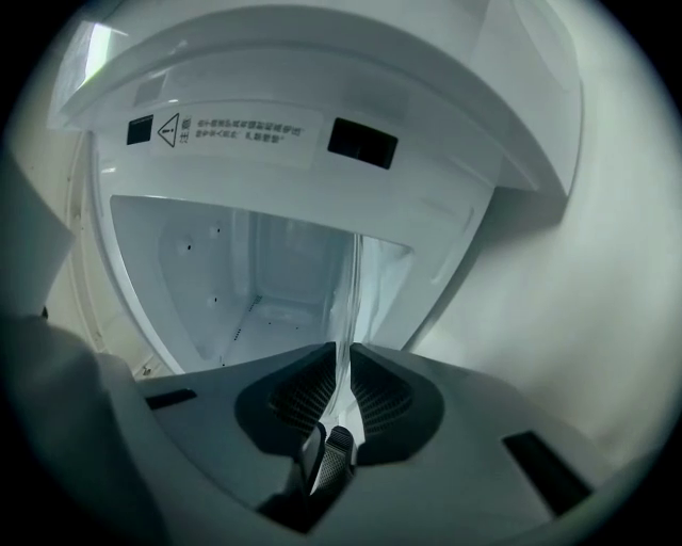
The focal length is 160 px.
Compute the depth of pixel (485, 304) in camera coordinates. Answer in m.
0.072
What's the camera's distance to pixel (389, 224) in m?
0.060
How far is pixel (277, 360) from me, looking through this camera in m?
0.075
